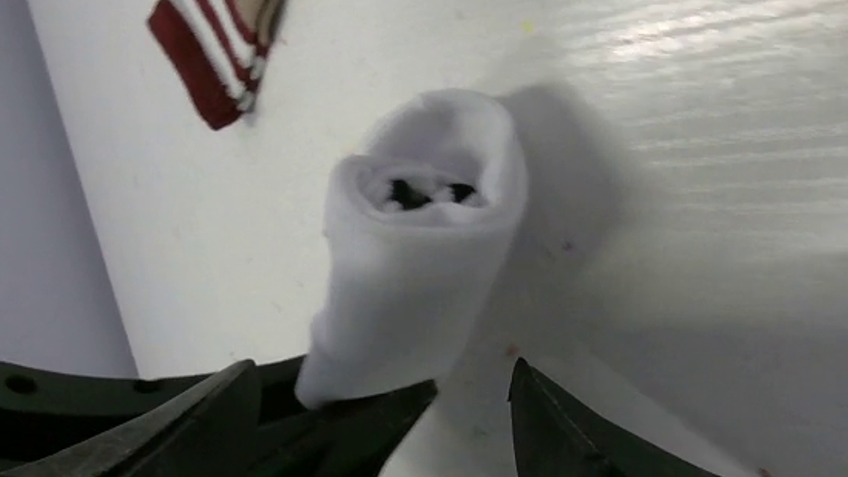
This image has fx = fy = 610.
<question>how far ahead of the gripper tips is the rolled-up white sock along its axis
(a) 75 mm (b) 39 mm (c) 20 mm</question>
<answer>c</answer>
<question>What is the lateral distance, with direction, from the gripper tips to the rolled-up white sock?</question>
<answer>right 10 mm</answer>
